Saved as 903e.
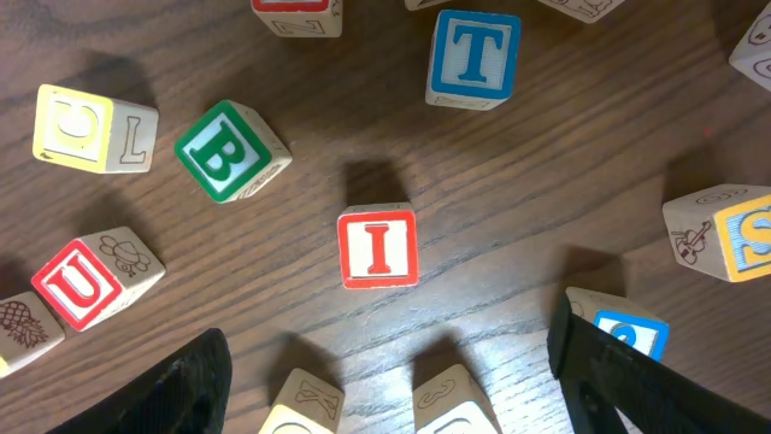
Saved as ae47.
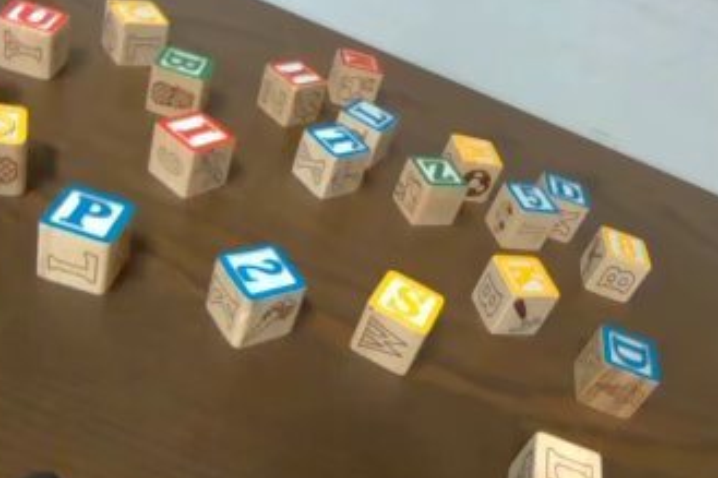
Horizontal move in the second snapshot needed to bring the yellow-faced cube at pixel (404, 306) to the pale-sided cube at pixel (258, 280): left.
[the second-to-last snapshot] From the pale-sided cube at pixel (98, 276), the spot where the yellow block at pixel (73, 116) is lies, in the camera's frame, 0.2 centimetres left, 6.4 centimetres up and 1.0 centimetres back.
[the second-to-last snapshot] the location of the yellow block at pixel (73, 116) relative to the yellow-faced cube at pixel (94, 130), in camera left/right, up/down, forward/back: 0.7 centimetres left, 0.5 centimetres up and 0.1 centimetres back
